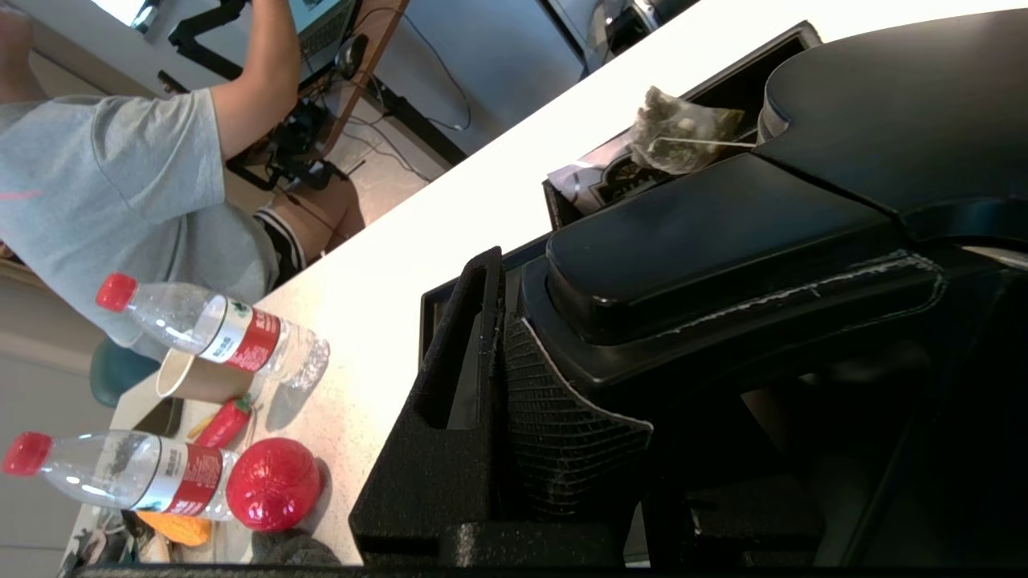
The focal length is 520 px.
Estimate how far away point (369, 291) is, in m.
0.59
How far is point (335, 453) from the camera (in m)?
0.50
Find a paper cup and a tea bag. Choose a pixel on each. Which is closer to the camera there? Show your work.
Paper cup: pixel (193, 380), depth ≈ 58.0 cm
Tea bag: pixel (683, 132), depth ≈ 26.5 cm
Comparison: 26.5 < 58.0
Closer to the camera: tea bag
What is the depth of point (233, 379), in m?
0.61
